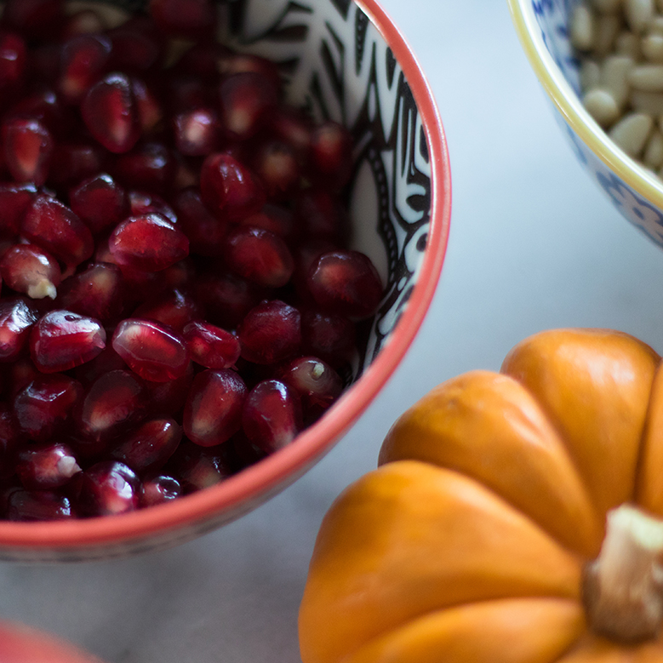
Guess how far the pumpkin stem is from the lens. 17.3 centimeters from the camera.
